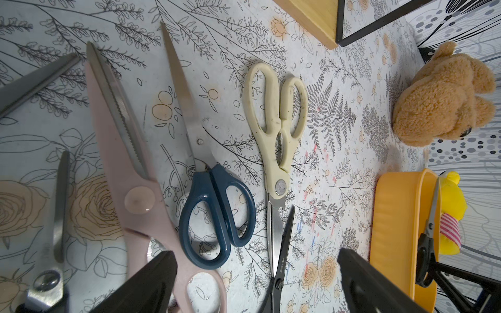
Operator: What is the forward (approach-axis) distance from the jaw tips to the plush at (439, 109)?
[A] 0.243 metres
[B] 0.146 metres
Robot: [A] 0.243 metres
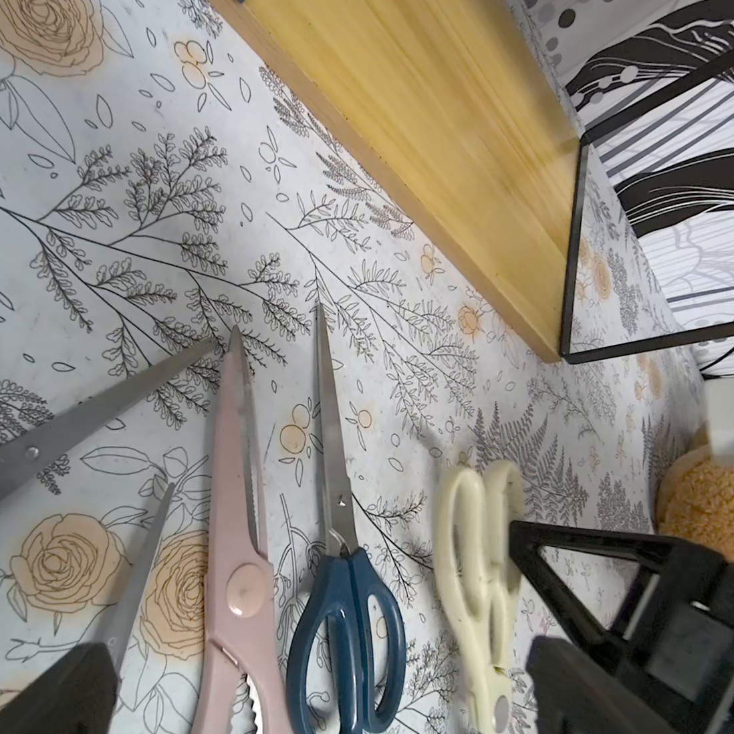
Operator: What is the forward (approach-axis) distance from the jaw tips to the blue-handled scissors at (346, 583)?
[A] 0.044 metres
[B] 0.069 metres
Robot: [B] 0.069 metres
